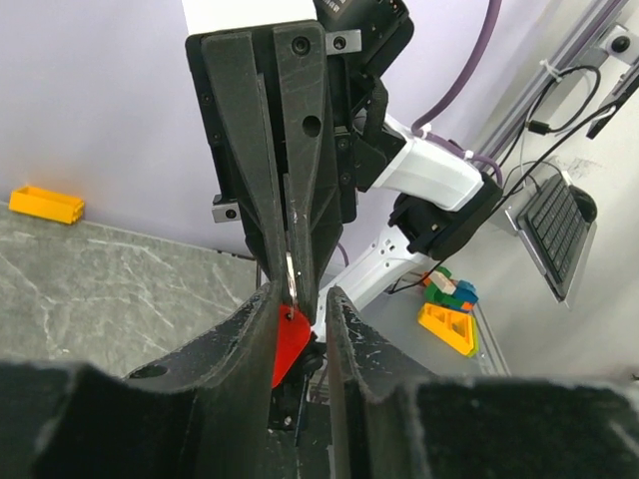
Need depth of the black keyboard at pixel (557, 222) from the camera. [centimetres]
Roughly 75.7 centimetres

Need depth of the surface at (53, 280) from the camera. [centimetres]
Roughly 67.9 centimetres

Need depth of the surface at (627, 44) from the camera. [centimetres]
Roughly 62.5 centimetres

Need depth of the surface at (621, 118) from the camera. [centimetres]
Roughly 95.9 centimetres

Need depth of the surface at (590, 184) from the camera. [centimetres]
Roughly 107.7 centimetres

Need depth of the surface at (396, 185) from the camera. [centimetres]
Roughly 41.8 centimetres

